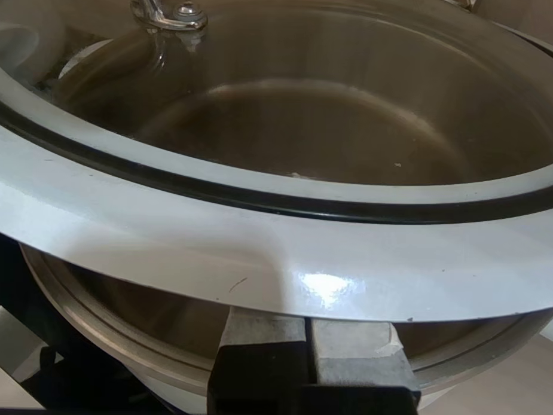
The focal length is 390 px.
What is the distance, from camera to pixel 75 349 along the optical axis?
0.869ft

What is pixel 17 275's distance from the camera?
30.5 cm

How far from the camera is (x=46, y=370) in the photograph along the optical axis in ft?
0.831

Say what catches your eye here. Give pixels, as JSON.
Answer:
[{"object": "lid", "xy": [239, 234]}]

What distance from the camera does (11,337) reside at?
0.268 metres

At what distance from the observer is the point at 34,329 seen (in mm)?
273

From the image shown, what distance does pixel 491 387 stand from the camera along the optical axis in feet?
0.825

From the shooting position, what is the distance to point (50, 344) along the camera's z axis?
266mm

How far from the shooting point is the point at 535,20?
339mm

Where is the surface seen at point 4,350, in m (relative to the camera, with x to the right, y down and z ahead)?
(-0.191, 0.101, 0.261)

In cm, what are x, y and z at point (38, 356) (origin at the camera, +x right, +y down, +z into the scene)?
(-16.6, 10.4, 25.9)
